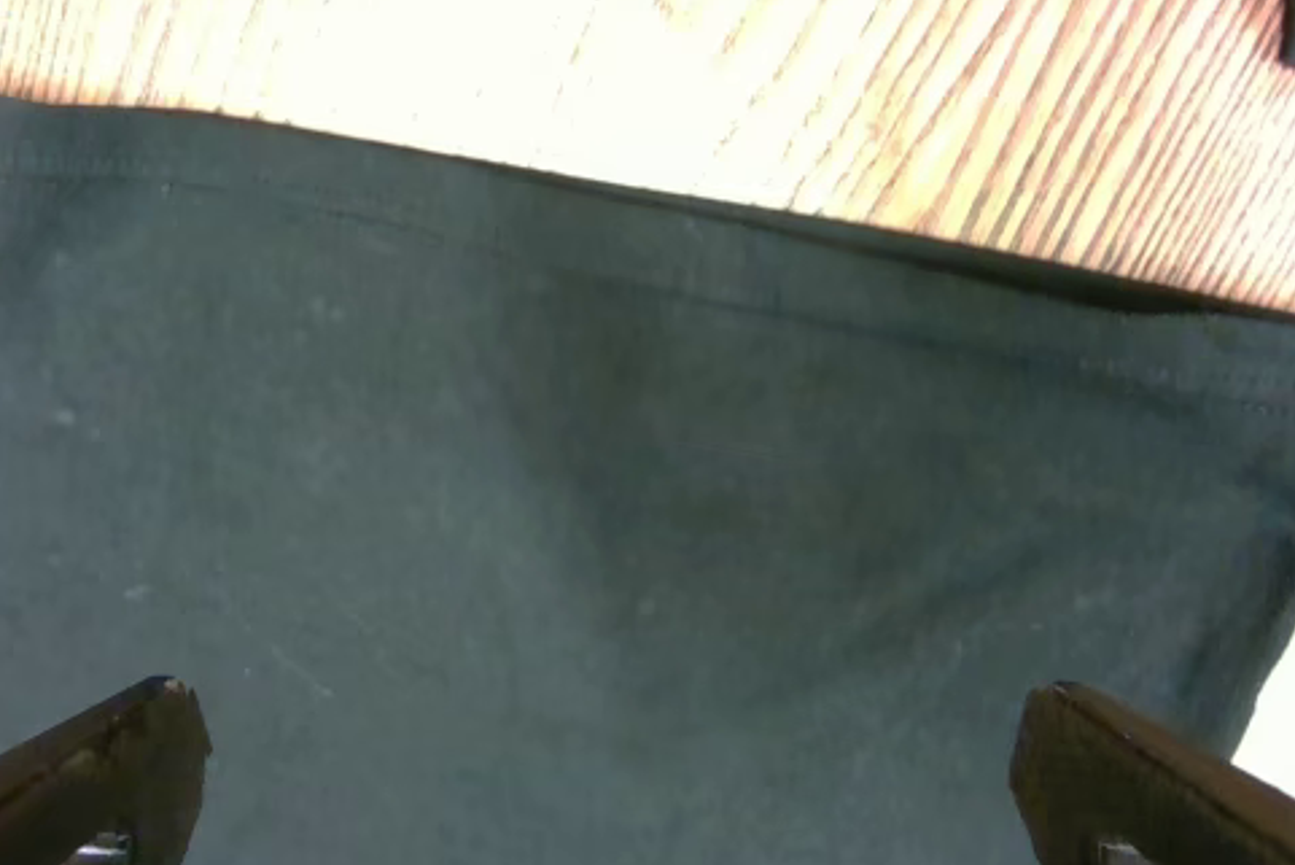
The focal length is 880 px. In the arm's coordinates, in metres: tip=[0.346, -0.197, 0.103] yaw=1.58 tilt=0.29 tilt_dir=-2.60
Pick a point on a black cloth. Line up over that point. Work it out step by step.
Black cloth: pixel (612, 502)
Where the gripper would land: (684, 475)
Error right in the image ≈ -0.017 m
Error up in the image ≈ -0.008 m
Image right, in the arm's axes = (cos(yaw), sin(yaw)) = (cos(1.58), sin(1.58)) = (-0.009, 1.000)
Image up, in the arm's axes = (-sin(yaw), cos(yaw)) = (-1.000, -0.009)
Move = error right × image right + error up × image up = -0.017 × (-0.009, 1.000) + (-0.008) × (-1.000, -0.009) = (0.008, -0.017) m
New position = tip + move = (0.346, -0.197) + (0.008, -0.017) = (0.354, -0.214) m
Distance to move = √(0.008² + (-0.017)²) = 0.019 m
Lined up to begin with (within 0.02 m)? 0.019 < 0.02, so yes
